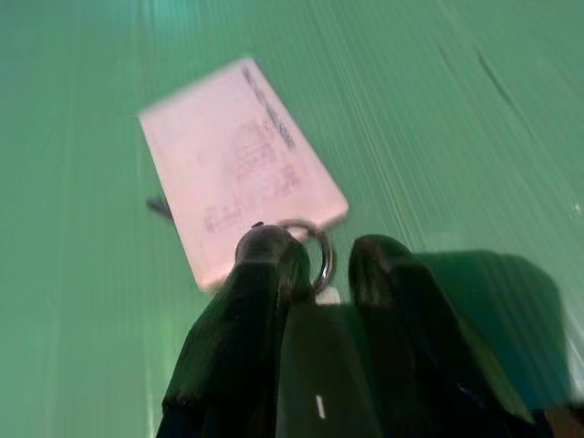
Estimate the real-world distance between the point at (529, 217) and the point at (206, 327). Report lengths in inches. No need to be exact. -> about 4 inches
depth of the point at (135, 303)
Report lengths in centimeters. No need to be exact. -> about 13 centimeters
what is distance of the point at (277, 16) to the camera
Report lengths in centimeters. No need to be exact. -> about 17 centimeters
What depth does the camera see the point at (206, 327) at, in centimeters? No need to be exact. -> about 7 centimeters
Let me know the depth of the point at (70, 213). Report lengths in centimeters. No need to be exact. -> about 16 centimeters
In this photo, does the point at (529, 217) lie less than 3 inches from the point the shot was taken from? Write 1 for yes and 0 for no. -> 0
